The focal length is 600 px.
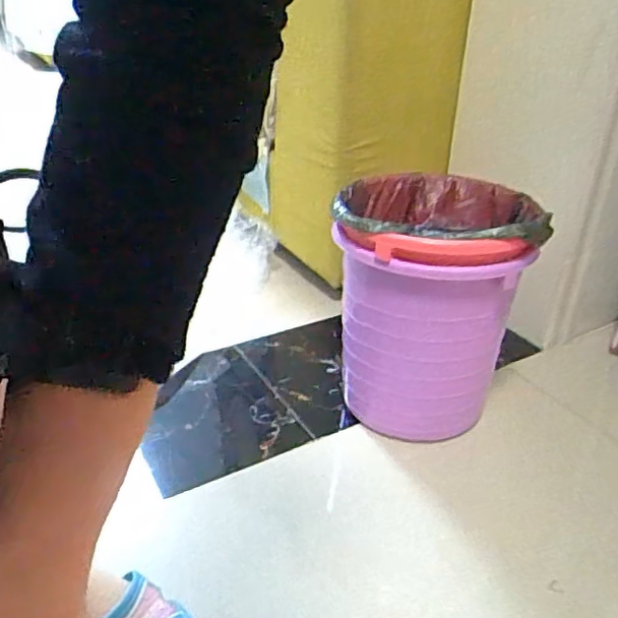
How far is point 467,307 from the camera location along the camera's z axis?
0.69 m

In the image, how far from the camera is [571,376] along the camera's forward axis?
90.3cm

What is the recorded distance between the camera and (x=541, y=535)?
87.2cm

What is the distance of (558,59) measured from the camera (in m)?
0.87

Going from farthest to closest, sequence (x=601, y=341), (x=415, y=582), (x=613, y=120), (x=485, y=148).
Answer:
(x=485, y=148)
(x=601, y=341)
(x=613, y=120)
(x=415, y=582)

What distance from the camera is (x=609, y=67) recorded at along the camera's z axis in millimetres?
813

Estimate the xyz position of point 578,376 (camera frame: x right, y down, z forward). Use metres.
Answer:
(0.407, 0.102, 0.906)

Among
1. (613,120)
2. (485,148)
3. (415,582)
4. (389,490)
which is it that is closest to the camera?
(415,582)

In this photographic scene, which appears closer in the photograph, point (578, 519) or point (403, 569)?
point (403, 569)

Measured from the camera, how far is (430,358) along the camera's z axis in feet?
2.38

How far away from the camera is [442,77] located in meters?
0.99

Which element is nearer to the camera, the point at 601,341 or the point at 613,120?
the point at 613,120

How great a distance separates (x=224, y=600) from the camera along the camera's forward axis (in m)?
0.60

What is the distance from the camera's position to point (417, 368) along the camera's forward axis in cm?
73.4

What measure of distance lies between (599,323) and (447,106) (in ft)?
1.43

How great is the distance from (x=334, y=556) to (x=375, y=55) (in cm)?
72.5

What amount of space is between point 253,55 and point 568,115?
0.79 metres

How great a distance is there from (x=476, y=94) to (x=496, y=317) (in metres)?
0.51

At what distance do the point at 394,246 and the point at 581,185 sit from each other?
1.394ft

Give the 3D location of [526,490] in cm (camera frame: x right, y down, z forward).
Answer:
(33.1, 27.7, 91.7)

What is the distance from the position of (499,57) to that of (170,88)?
0.86m

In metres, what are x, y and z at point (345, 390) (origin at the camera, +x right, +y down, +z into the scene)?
(0.052, 0.118, 0.864)
